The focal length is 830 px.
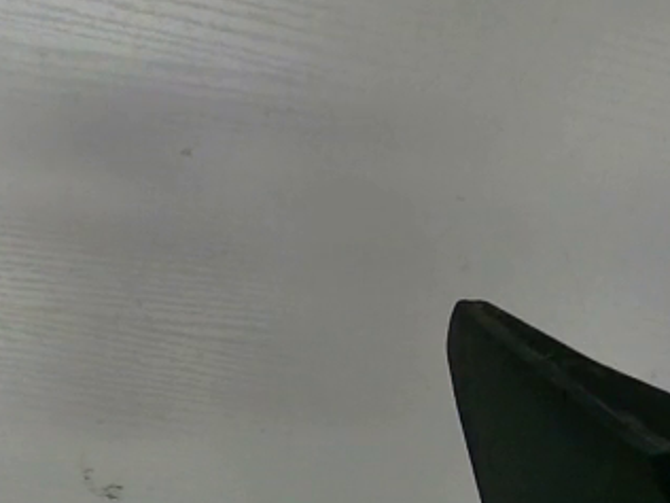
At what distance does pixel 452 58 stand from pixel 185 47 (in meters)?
0.095

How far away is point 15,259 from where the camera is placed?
27.7 centimetres

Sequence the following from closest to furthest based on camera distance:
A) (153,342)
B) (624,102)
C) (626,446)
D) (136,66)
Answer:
(626,446)
(136,66)
(153,342)
(624,102)

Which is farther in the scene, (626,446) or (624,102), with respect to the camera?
(624,102)

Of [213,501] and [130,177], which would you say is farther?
[213,501]

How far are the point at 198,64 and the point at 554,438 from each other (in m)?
0.205

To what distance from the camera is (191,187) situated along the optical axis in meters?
0.287

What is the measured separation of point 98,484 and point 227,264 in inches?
3.78

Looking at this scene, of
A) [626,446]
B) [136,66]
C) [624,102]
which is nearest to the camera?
[626,446]

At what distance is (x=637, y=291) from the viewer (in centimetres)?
33.7

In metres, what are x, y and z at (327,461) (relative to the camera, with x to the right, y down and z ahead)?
(-0.004, 0.080, 0.322)

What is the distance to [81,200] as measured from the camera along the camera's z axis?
27.9 cm

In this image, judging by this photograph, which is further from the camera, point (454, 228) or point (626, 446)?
point (454, 228)

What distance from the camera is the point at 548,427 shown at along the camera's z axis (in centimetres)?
11.0

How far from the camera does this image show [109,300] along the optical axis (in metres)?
0.289

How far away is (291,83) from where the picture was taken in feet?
0.942

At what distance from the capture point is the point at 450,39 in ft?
0.976

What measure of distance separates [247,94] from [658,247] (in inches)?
6.72

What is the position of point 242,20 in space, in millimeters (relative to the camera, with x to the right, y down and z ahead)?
(-32, -79, 278)

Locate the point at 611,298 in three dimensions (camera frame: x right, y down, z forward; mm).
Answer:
(106, 18, 335)

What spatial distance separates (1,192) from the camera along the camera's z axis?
0.890ft

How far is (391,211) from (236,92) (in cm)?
7.1

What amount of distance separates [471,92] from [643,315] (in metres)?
0.114
